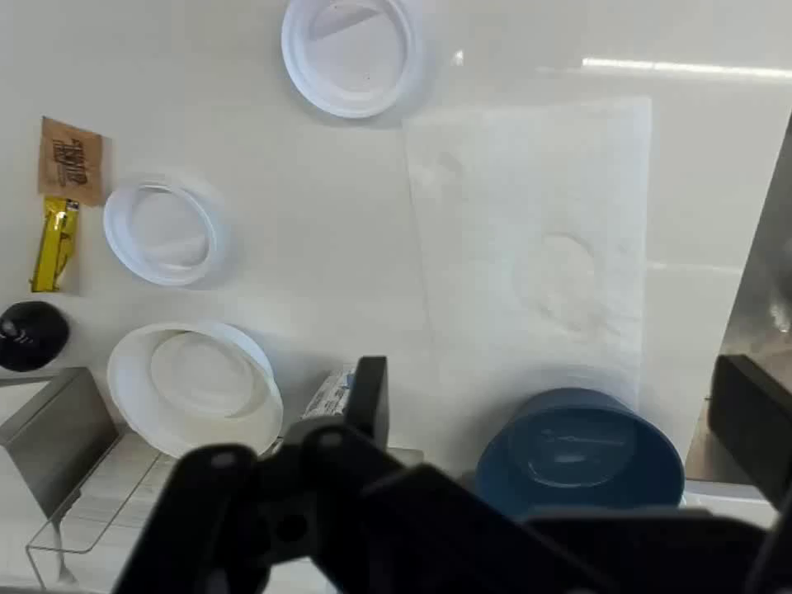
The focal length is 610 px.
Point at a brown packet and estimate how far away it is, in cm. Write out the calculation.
Location: (70, 145)
Edge pixels: (69, 199), (75, 128)
Span in pixels = sqrt((75 - 69)^2 + (199 - 128)^2) = 71 px
Actual span: about 6.1 cm
Depth = focal length * actual span / span in pixels = 610 * 6.1 / 71 = 52.4 cm
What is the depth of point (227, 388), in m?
0.569
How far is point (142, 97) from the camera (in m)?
0.470
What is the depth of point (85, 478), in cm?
58.4
